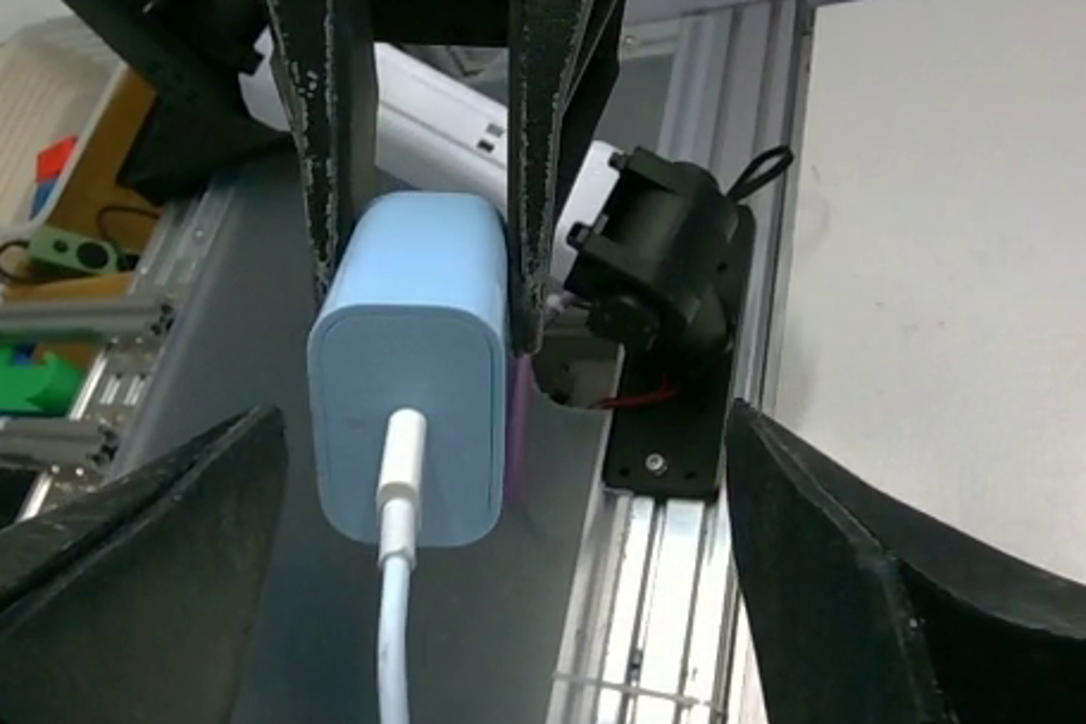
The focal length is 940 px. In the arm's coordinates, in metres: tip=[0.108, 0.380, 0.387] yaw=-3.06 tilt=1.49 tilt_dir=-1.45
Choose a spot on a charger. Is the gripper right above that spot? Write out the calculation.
Charger: at (415, 336)
Spot straight below the gripper: (501, 423)
Gap right in the picture ≈ 0.001 m
Gap up in the picture ≈ 0.000 m
Picture right, in the arm's axes = (cos(yaw), sin(yaw)) = (cos(-3.06), sin(-3.06)) = (-0.997, -0.082)
Picture up, in the arm's axes = (-sin(yaw), cos(yaw)) = (0.082, -0.997)
Move = gap right × picture right + gap up × picture up = 0.001 × (-0.997, -0.082) + 0.000 × (0.082, -0.997) = (-0.001, 0.000) m
New position = tip + move = (0.108, 0.380) + (-0.001, 0.000) = (0.107, 0.380) m
Length of the move = √((-0.001)² + 0.000²) = 0.001 m
Lined up (within 0.02 m)? 0.001 < 0.02, so yes
